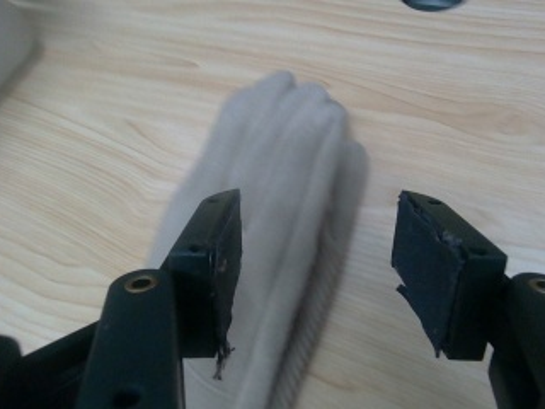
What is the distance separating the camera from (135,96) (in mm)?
261

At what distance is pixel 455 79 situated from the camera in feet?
0.70

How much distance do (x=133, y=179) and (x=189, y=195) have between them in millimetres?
42

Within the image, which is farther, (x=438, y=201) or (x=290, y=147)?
(x=290, y=147)

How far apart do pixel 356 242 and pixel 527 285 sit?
115 millimetres

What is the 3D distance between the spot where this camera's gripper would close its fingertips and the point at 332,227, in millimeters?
78

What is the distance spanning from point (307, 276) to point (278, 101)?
10.8cm

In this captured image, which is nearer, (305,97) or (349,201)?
(349,201)

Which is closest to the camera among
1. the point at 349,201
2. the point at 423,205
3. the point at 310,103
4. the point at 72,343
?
the point at 72,343

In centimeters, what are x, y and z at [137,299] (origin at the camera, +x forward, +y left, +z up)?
(6.6, 2.4, -1.7)

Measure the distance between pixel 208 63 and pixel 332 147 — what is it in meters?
0.12

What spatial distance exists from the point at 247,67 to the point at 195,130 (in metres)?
0.06

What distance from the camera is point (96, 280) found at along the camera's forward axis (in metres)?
0.20

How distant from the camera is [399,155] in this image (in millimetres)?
199

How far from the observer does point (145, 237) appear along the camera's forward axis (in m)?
0.21

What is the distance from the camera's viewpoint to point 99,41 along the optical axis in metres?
0.30

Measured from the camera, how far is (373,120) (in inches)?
8.38

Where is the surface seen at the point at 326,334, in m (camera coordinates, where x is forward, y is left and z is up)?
(0.166, -0.024, -0.059)

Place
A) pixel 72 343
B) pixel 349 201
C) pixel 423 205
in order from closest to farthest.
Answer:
pixel 72 343
pixel 423 205
pixel 349 201

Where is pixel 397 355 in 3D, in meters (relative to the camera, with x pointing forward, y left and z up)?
(0.156, -0.054, -0.065)

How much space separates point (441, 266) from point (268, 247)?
0.11 meters

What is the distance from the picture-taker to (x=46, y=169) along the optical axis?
9.65 inches

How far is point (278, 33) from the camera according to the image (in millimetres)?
263

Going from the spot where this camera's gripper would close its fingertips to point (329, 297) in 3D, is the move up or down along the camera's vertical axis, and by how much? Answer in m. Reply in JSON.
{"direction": "down", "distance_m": 0.037}

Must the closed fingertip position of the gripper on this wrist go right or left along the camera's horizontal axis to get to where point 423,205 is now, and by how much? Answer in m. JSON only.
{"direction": "right", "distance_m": 0.026}

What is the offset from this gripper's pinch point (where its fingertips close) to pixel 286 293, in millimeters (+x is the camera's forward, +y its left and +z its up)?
(65, 5, -36)

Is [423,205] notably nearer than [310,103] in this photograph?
Yes
